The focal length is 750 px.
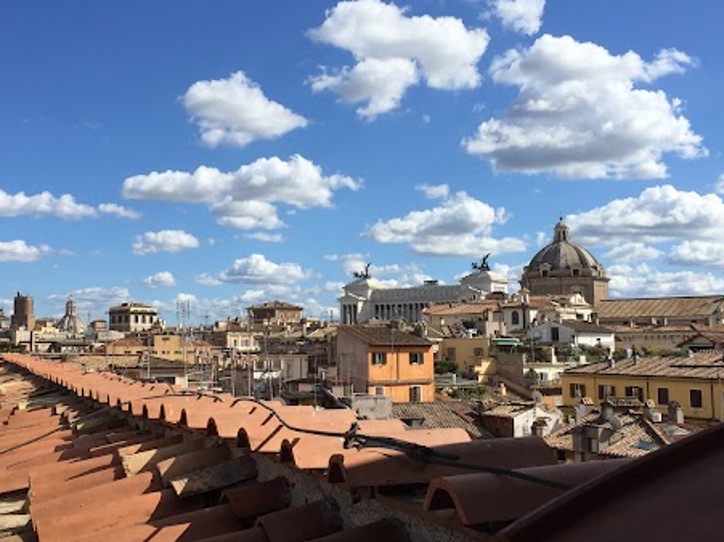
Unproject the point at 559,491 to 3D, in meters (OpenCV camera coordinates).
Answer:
(0.66, 0.75, 2.60)

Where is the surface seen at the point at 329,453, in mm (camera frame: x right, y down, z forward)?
(-161, 896, 3679)

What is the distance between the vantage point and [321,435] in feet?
13.6

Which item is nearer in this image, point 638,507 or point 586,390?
point 638,507

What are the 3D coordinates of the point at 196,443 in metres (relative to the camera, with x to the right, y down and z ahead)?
(-1.14, 1.19, 5.06)

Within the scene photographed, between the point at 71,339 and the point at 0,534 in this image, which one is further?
the point at 71,339

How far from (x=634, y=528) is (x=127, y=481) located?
3.20 m

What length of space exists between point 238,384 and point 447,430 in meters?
30.3

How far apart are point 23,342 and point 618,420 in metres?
42.3

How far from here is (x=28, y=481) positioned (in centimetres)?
498

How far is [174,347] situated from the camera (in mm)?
59603

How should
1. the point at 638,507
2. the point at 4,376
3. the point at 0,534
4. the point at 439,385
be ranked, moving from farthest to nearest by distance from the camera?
the point at 439,385, the point at 4,376, the point at 0,534, the point at 638,507

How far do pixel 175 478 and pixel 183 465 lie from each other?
201mm

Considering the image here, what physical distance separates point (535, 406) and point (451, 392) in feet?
50.0

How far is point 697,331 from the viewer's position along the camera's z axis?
66.8 m

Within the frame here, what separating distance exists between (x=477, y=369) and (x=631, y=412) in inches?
1021

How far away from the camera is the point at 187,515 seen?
12.1 feet

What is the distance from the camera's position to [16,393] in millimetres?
11555

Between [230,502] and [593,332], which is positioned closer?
[230,502]

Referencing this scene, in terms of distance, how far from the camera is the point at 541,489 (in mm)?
2610

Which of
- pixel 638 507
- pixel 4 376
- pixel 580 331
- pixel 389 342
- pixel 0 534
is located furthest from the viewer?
pixel 580 331

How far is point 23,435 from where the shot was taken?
7045mm

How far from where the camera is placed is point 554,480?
8.94 feet
